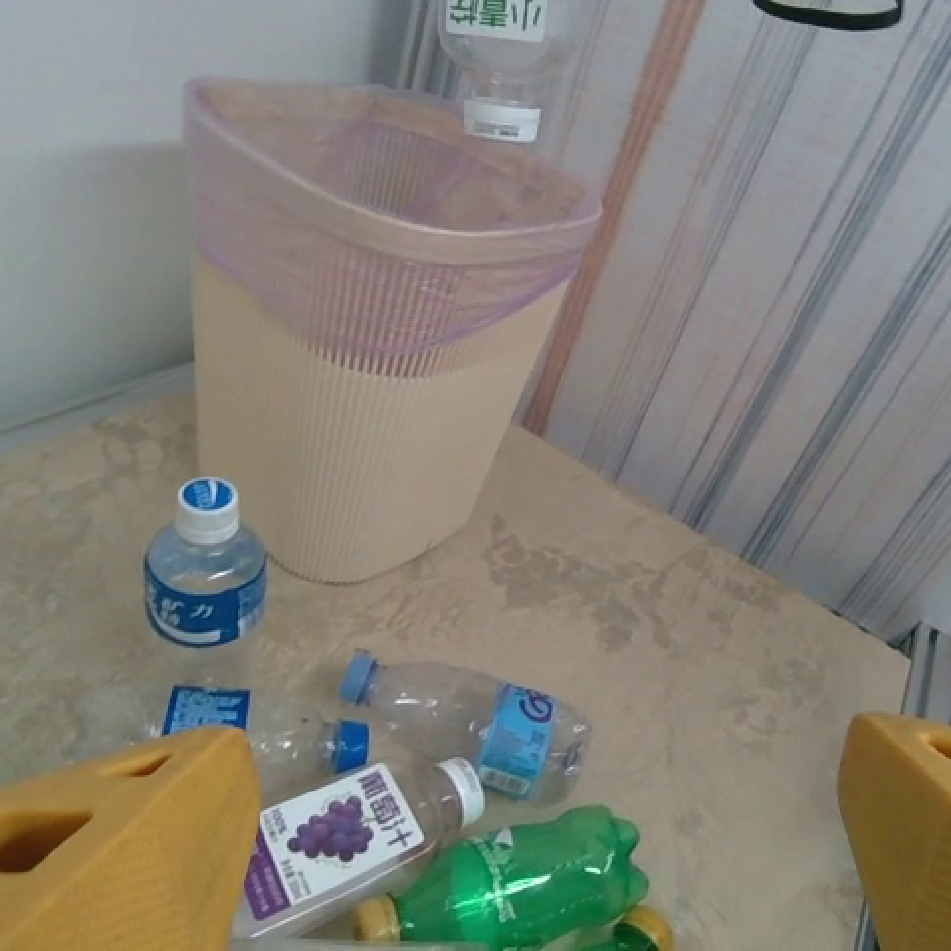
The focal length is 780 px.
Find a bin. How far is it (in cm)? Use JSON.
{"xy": [387, 256], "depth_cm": 41.0}
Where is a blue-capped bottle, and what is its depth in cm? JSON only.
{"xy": [207, 559], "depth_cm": 40.9}
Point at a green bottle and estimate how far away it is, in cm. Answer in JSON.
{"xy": [524, 886], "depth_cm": 39.5}
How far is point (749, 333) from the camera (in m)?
0.771
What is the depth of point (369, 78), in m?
0.864
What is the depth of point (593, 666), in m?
0.610
